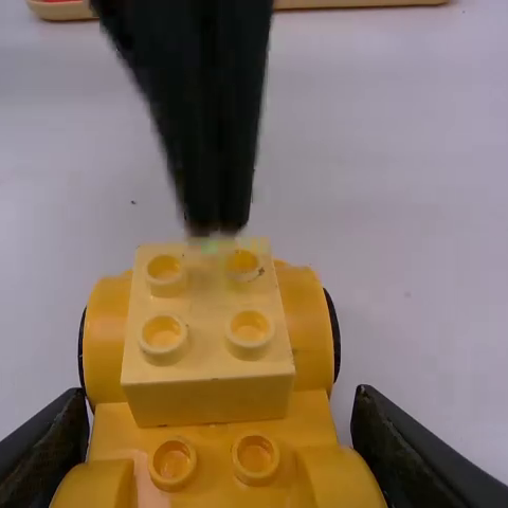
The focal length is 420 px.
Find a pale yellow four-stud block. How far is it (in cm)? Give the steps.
Position in the image: (209, 400)
Endpoints: (125, 336), (286, 325)
Size in the image = sqrt((286 - 125)^2 + (336 - 325)^2) = 161 px
Real size: about 3.1 cm
Depth = focal length * real size / size in the image = 420 * 3.1 / 161 = 8.1 cm
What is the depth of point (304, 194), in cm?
17.5
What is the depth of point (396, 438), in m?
0.071
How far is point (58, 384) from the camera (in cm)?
11.8
